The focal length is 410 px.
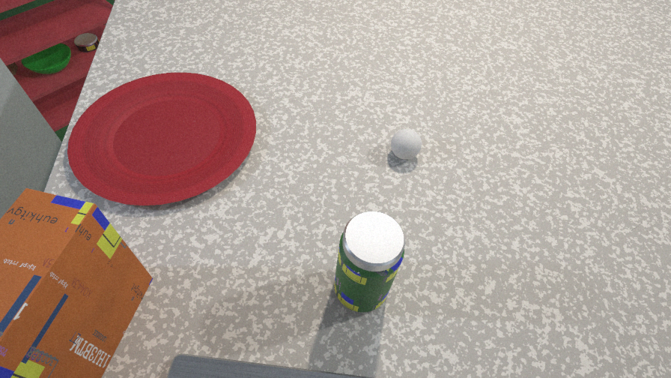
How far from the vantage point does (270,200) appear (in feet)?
1.758

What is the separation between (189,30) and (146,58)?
0.335ft

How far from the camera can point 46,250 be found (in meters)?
0.311

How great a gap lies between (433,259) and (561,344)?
0.162 metres

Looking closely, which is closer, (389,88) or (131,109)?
(131,109)

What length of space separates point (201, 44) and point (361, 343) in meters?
0.573

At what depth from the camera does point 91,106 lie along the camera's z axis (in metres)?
0.598

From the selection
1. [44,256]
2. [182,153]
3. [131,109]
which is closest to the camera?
[44,256]

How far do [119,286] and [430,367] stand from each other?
0.328 meters

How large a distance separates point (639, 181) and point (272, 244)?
0.536 metres

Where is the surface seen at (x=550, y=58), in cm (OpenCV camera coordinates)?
(39.9, -24.1, 75.2)

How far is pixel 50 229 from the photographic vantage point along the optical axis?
32.2 cm

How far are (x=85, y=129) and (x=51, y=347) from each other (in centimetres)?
35.2

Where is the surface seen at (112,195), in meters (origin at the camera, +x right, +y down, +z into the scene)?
(-0.281, 0.008, 0.511)

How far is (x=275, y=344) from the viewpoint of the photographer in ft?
1.412

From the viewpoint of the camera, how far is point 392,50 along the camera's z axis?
74.0cm

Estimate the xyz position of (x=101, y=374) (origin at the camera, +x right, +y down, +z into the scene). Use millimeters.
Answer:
(-232, 183, 401)

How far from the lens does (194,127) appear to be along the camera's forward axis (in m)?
0.599

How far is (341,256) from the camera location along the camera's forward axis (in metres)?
0.382

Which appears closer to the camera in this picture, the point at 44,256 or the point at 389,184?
the point at 44,256

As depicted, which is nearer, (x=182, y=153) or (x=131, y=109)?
(x=182, y=153)

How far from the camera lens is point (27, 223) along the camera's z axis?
0.324 metres

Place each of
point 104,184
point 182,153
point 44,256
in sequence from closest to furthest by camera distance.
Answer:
point 44,256, point 104,184, point 182,153
